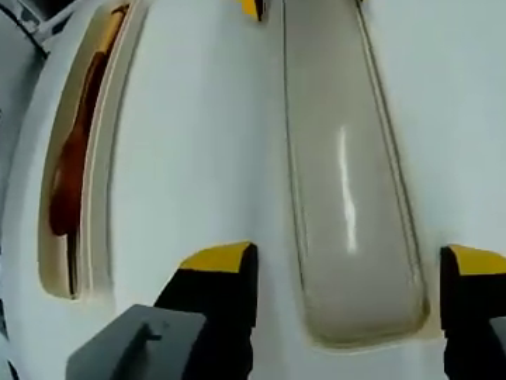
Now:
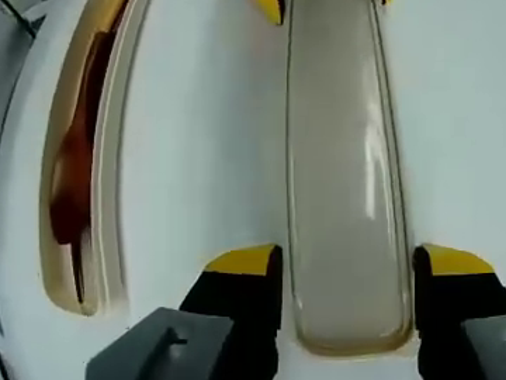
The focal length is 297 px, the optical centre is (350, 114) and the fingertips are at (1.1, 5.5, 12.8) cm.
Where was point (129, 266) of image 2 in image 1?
[117, 255]
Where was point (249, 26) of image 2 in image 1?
[242, 38]
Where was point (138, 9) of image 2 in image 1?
[132, 31]
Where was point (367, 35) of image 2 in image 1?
[356, 40]
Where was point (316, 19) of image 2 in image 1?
[306, 25]
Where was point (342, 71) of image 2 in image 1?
[335, 72]
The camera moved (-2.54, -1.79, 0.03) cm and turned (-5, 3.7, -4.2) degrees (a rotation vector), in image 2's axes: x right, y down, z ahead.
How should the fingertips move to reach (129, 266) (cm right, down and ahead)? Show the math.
Match in image 1: (117, 255)
Lens distortion: noticeable, but triangulation still works here
Corrected for the turn = (117, 255) rotated by (5, -3.7, 4.2) degrees = (84, 213)
Disparity in y = 213 - 266 = -53 px
Pixels from centre = 213 - 114 = 99 px
Depth = (focal length × move down - pixels from centre × move ahead) / disparity = (297 × (-1.79) - 99 × 0.03) / (-53) = (-531.63 - 2.97) / (-53) = -534.6 / (-53) = 10.1 cm
Right of the camera ≈ -10.8 cm
Down from the camera ≈ 7.4 cm
From the fingertips = (right, down, depth) - fingertips = (-10.8, 7.4, 10.1) - (1.1, 5.5, 12.8) = (-11.9, 1.9, -2.7) cm
Would the fingertips close on that exact spot? no
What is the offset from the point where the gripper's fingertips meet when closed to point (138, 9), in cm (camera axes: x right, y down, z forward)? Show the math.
Match in image 1: (132, 31)
Lens distortion: too large to triangulate
Depth by eye ≈ 16.1 cm
Right of the camera ≈ -15.0 cm
Down from the camera ≈ -7.5 cm
From the fingertips = (right, down, depth) - fingertips = (-15.0, -7.5, 16.1) - (1.1, 5.5, 12.8) = (-16.1, -13.0, 3.3) cm
Would the fingertips close on that exact spot? no
